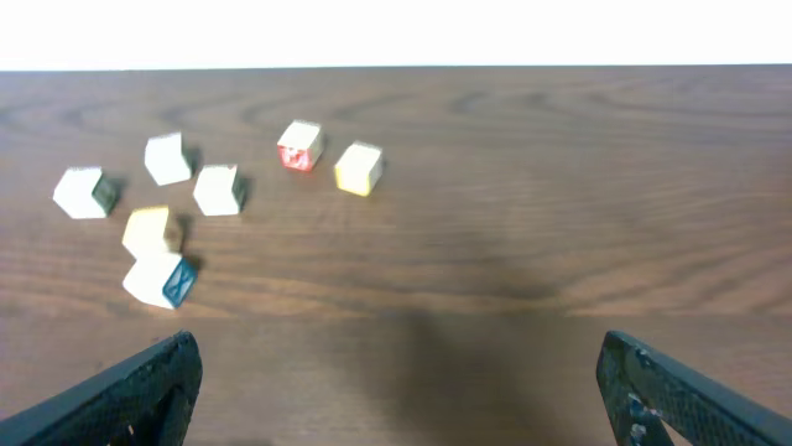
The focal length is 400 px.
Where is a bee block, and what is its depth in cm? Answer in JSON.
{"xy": [87, 193], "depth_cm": 33.7}
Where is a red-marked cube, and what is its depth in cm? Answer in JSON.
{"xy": [301, 146], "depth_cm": 37.1}
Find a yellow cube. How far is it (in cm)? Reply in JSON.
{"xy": [359, 166], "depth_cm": 35.4}
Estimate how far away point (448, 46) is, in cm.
49.1
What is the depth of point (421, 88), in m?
0.480
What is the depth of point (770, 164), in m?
0.400
